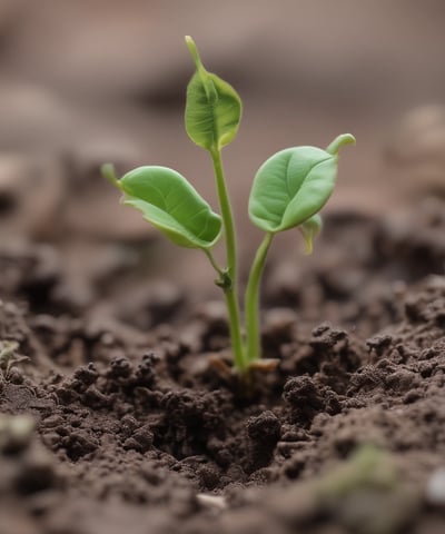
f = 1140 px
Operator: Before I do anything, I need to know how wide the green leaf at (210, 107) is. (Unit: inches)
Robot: 0.5 in
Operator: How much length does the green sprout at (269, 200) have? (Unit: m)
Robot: About 0.071 m.
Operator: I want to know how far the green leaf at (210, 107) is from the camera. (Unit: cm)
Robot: Roughly 23.5 cm.
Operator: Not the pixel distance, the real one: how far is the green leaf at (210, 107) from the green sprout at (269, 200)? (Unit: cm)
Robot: About 2.4 cm, straight-line.
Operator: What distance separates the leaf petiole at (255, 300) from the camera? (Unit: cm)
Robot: It's roughly 25.7 cm from the lens.
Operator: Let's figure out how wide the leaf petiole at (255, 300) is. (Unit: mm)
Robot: About 3 mm across.
